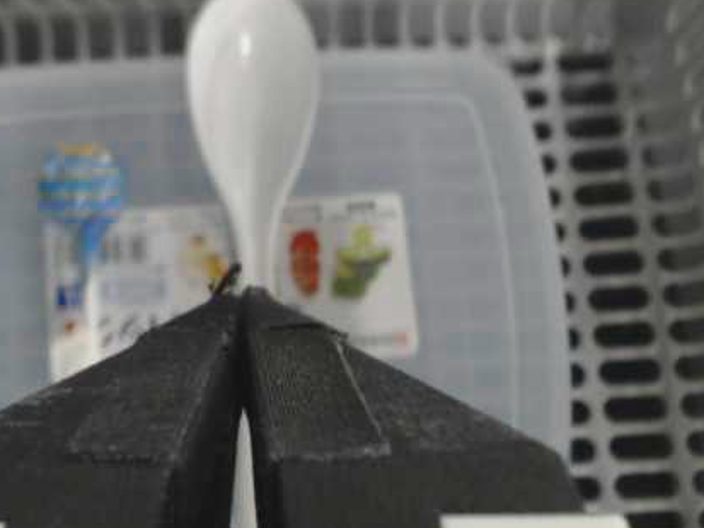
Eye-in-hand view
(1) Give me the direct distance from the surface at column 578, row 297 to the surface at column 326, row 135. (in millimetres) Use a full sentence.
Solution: The estimated distance from the surface at column 326, row 135 to the surface at column 578, row 297 is 130 millimeters.
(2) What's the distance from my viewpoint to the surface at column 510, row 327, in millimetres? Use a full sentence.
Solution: The distance from the camera to the surface at column 510, row 327 is 345 millimeters.
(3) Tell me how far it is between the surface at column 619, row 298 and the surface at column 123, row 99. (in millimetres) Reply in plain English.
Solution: Straight-line distance, the surface at column 619, row 298 to the surface at column 123, row 99: 206 millimeters.
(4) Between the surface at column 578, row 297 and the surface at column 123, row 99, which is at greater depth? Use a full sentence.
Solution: Ranking the surface at column 578, row 297 and the surface at column 123, row 99 by depth, the farther comes out as the surface at column 578, row 297.
